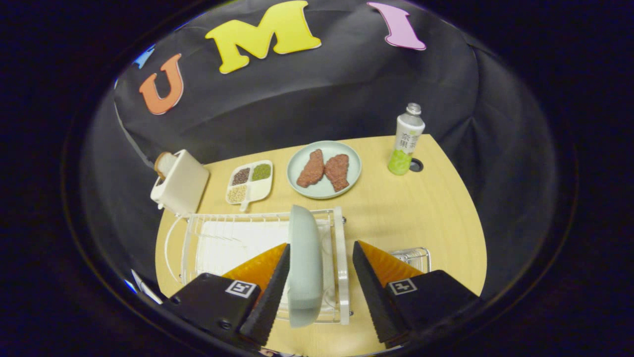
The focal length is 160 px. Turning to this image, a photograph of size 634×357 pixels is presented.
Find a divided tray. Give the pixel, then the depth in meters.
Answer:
(250, 182), 0.463 meters

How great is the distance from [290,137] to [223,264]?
0.56m

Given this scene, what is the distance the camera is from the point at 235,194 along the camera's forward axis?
435 millimetres

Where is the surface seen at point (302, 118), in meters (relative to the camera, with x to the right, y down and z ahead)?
(-0.070, -0.267, 0.535)

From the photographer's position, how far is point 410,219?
32.0cm

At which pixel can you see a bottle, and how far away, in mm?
[406,141], 302 mm

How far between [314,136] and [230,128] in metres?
0.35

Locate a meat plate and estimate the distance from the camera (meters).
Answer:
(324, 169), 0.441 meters

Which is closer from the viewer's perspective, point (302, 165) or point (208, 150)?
point (302, 165)

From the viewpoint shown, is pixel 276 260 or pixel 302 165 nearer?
pixel 276 260

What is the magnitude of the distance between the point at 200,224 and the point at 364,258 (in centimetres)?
50.4

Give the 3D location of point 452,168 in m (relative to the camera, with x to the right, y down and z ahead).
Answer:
(0.435, -0.053, 0.391)

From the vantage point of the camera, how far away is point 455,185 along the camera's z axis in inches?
13.84

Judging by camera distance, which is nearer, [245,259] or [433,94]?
[245,259]

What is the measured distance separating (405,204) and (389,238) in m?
0.11

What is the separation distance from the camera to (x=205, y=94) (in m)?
0.36

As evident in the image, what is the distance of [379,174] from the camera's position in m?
0.42

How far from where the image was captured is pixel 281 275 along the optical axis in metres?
0.10

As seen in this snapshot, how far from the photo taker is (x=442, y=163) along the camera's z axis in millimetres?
412

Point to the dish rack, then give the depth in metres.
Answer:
[257, 248], 0.322 metres

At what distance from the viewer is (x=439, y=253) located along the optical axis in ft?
0.82
